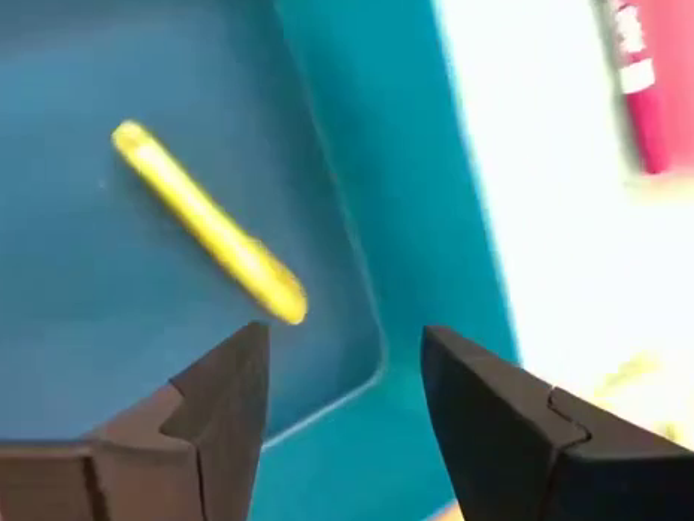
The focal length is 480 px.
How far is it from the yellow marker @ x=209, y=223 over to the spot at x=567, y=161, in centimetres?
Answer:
roughly 18.5 centimetres
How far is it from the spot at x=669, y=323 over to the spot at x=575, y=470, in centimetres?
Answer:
roughly 30.7 centimetres
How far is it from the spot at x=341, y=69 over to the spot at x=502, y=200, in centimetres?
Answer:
roughly 11.0 centimetres
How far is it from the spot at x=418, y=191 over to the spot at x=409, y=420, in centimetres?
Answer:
roughly 8.6 centimetres
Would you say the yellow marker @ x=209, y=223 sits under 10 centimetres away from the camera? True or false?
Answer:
false
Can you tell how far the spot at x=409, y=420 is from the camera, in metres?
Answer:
roughly 0.182 metres
